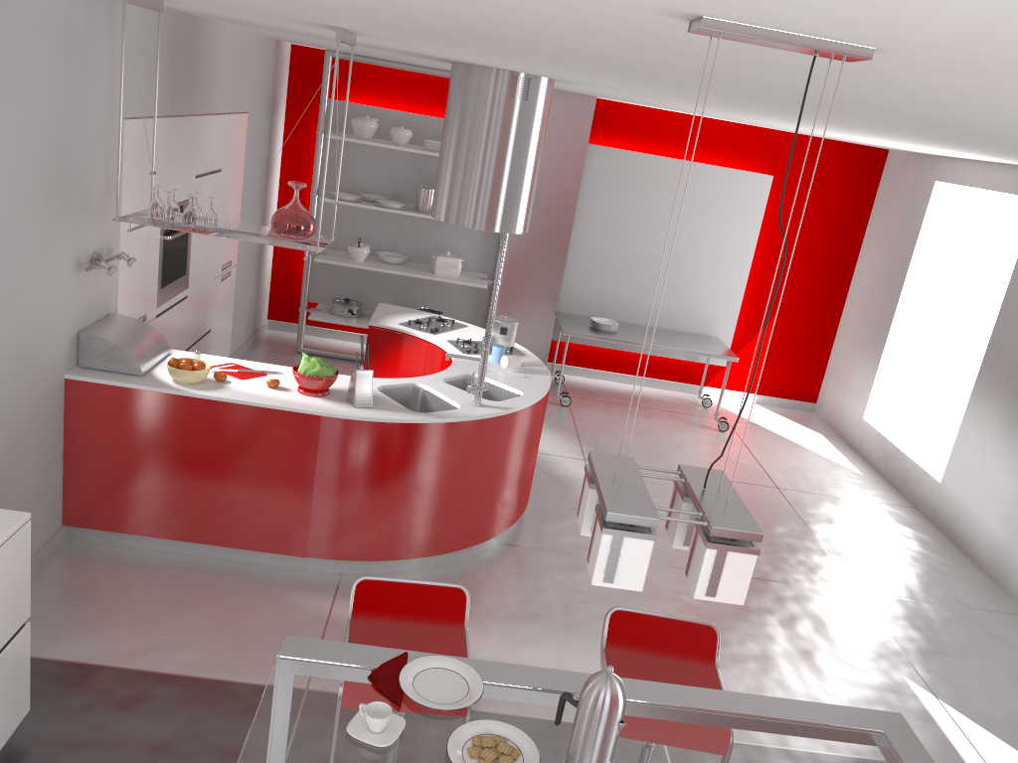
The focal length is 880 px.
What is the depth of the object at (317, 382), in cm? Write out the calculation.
Edge pixels: (293, 373), (337, 378)
Real size ~ 22.2 cm
Size in pixels = sqrt((337 - 293)**2 + (378 - 373)**2) = 44 px
Distance from the camera = focal length * real size / size in pixels = 880 * 22.2 / 44 = 444.0 cm
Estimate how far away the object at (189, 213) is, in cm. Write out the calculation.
Edge pixels: (191, 195), (189, 228)
Real size ~ 15.4 cm
Size in pixels = sqrt((191 - 189)**2 + (228 - 195)**2) = 33 px
Distance from the camera = focal length * real size / size in pixels = 880 * 15.4 / 33 = 410.7 cm
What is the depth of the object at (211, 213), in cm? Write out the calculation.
Edge pixels: (211, 198), (211, 228)
Real size ~ 14.5 cm
Size in pixels = 228 - 198 = 30 px
Distance from the camera = focal length * real size / size in pixels = 880 * 14.5 / 30 = 425.3 cm
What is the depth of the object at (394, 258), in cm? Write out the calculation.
Edge pixels: (377, 254), (407, 259)
Real size ~ 27.1 cm
Size in pixels = sqrt((407 - 377)**2 + (259 - 254)**2) = 30 px
Distance from the camera = focal length * real size / size in pixels = 880 * 27.1 / 30 = 794.9 cm
